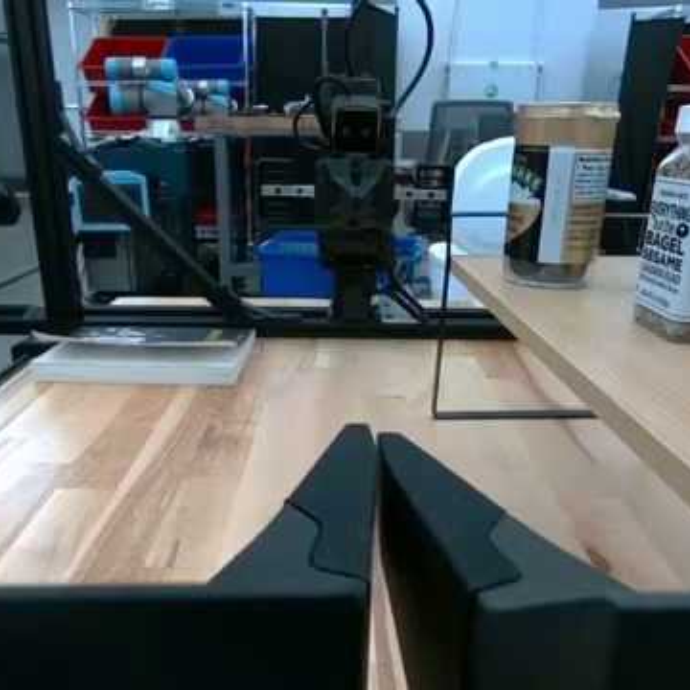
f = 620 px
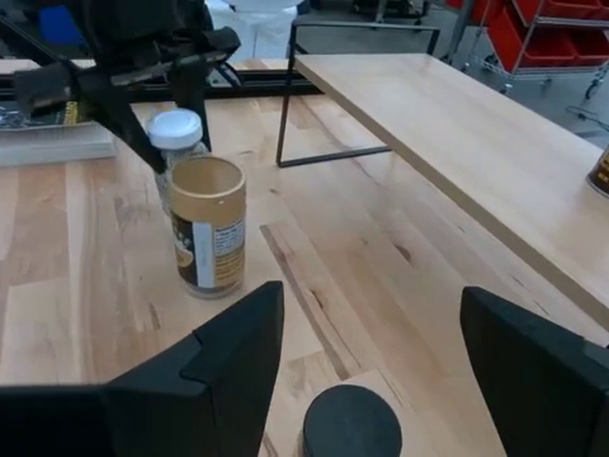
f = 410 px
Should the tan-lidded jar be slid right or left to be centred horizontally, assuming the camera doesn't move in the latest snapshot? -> right
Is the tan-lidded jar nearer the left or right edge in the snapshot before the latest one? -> right
